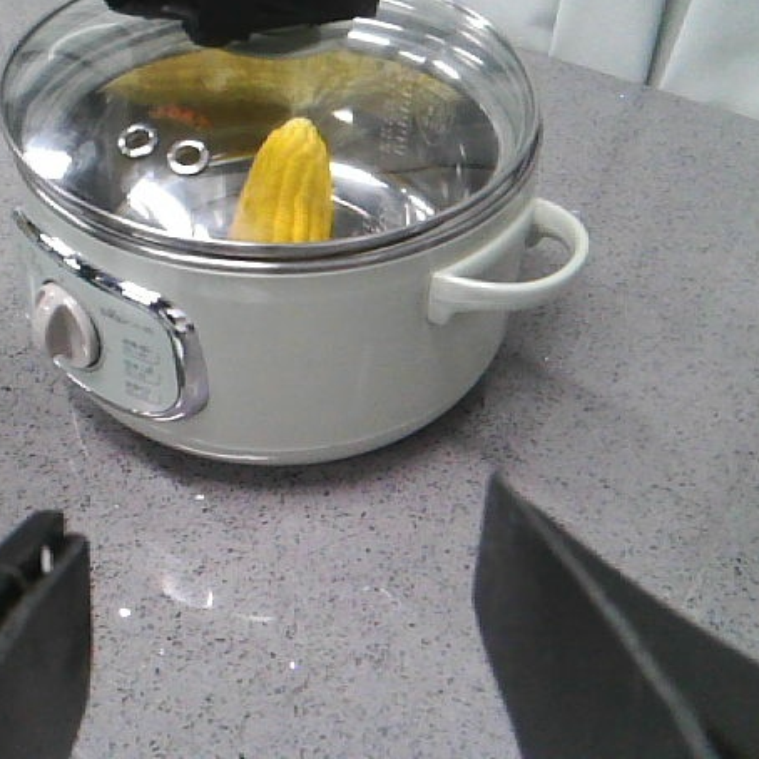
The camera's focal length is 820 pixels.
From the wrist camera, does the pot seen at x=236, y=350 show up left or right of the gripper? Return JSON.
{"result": "left"}
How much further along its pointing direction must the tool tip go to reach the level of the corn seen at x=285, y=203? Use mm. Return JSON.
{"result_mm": 294}
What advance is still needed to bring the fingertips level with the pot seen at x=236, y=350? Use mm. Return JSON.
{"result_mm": 199}
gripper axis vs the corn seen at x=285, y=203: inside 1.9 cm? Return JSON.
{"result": true}
